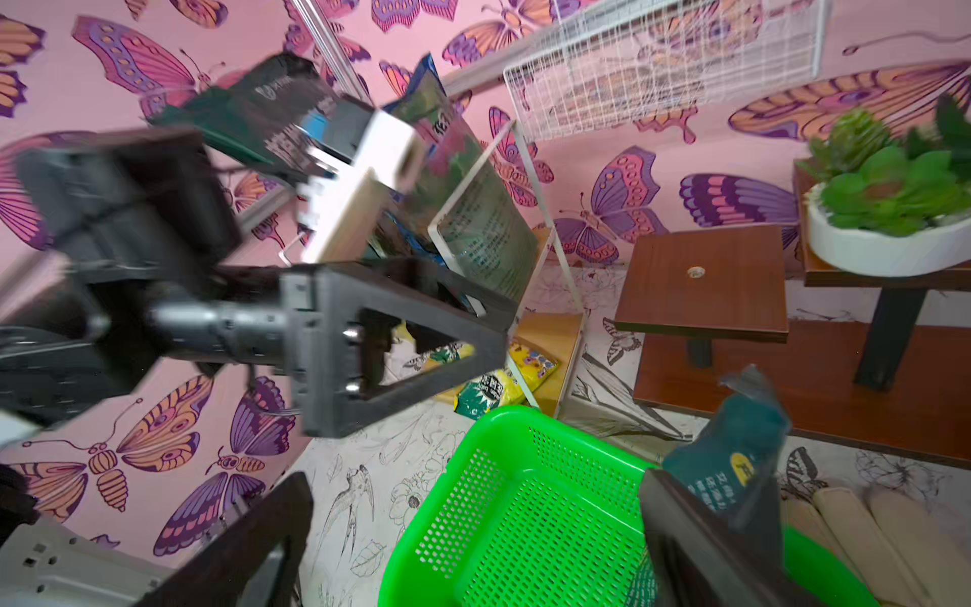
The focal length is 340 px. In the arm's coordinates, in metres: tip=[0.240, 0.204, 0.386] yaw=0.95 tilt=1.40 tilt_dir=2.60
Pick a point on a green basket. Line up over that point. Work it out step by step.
Green basket: pixel (527, 525)
Going straight down, the gripper lands: below the picture
Gap right in the picture: about -0.103 m
Gap up in the picture: about 0.139 m
Picture right, in the arm's axes = (cos(yaw), sin(yaw)) = (cos(0.95), sin(0.95)) = (0.582, 0.813)
Picture up, in the arm's axes = (-sin(yaw), cos(yaw)) = (-0.813, 0.582)
Move = gap right * picture right + gap up * picture up = -0.103 * (0.582, 0.813) + 0.139 * (-0.813, 0.582) = (-0.173, -0.003) m
New position = tip + move = (0.240, 0.204) + (-0.173, -0.003) = (0.067, 0.201) m
Length of the move = sqrt((-0.173)^2 + (-0.003)^2) = 0.173 m
Lined up before the move (within 0.02 m)? 0.173 >= 0.02, so no
